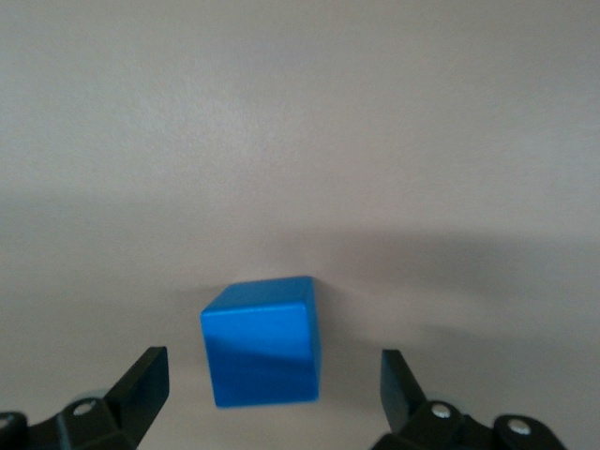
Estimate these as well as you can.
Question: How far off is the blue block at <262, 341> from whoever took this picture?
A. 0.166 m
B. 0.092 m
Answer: A

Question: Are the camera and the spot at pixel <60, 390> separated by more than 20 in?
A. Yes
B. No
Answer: B

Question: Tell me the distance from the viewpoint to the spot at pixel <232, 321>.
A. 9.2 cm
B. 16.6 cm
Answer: B

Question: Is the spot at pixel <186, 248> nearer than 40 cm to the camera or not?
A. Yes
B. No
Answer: A

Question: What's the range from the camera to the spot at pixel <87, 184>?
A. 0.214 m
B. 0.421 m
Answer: A

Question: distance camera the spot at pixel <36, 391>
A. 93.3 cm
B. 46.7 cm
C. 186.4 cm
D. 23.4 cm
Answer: D

